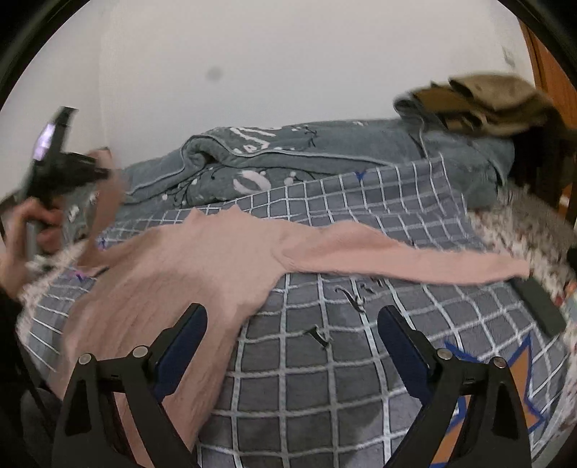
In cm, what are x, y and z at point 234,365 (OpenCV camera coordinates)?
(-5.5, 11.3, 18.3)

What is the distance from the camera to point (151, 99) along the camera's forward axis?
2.501 ft

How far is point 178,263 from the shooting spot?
338mm

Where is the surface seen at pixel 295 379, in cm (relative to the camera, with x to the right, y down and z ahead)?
(0.2, 11.5, 16.7)

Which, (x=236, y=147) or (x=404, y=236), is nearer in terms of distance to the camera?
(x=404, y=236)

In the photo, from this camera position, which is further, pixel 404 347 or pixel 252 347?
pixel 252 347

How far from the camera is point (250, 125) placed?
823mm

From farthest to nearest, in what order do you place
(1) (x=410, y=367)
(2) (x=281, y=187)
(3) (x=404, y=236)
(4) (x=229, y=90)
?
(4) (x=229, y=90) > (2) (x=281, y=187) > (3) (x=404, y=236) > (1) (x=410, y=367)

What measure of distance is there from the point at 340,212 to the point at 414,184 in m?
0.19

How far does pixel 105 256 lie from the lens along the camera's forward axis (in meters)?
0.39

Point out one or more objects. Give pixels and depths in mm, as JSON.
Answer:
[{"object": "rumpled grey quilt", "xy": [325, 151], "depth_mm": 512}, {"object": "pink sweater", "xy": [187, 274], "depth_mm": 312}, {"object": "checked blanket", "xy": [325, 360], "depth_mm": 175}, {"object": "white wall", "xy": [289, 54], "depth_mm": 646}]

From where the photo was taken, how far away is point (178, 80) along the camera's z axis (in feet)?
2.35

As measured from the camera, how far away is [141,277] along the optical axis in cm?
30.7

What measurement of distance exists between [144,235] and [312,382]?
491mm

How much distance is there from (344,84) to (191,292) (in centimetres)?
87.6

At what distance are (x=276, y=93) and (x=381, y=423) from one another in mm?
982

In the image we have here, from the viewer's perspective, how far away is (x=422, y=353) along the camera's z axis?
0.07 metres

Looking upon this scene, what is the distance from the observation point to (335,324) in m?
0.20
